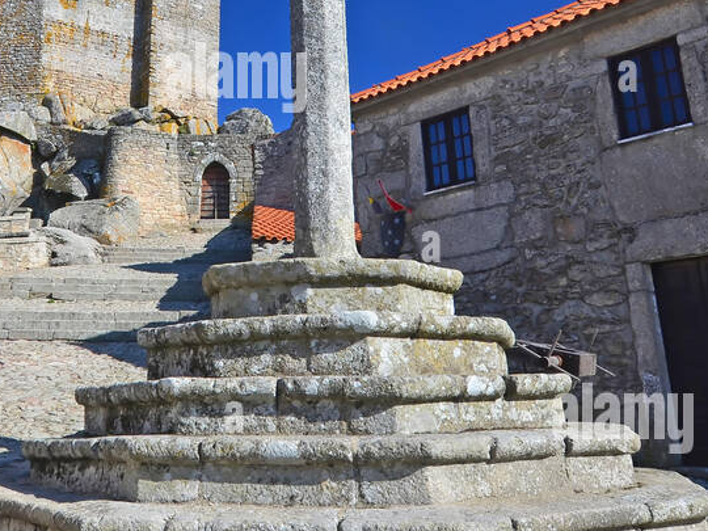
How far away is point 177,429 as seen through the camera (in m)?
4.03

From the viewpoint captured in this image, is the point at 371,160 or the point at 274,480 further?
the point at 371,160

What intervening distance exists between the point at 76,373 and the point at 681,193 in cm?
687

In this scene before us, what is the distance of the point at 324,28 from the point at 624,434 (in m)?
2.93

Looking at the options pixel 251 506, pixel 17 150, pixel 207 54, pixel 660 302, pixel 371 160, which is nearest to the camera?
pixel 251 506

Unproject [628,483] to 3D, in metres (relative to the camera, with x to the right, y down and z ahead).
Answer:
(1.33, 1.05, 4.43)

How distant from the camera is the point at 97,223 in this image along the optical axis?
70.1 ft

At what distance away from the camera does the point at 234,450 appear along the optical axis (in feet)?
11.8

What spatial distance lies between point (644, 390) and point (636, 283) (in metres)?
1.06

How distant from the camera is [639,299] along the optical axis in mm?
8906

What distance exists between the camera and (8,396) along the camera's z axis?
25.7ft

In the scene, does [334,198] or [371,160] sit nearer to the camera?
[334,198]

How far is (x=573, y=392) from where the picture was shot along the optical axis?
9094mm

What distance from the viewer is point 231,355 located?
4261 millimetres

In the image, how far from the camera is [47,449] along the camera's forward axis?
14.1 feet

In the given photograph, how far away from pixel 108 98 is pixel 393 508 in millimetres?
31129

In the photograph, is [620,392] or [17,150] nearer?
[620,392]

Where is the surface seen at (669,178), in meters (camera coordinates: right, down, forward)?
(3.21, -0.95, 8.76)

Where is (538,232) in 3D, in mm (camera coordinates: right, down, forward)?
(2070, -426, 9624)

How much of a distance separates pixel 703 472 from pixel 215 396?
6010 millimetres

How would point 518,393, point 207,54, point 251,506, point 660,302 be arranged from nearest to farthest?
point 251,506, point 518,393, point 660,302, point 207,54

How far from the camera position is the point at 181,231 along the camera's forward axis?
24.6 m

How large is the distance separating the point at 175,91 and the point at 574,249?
26.4m
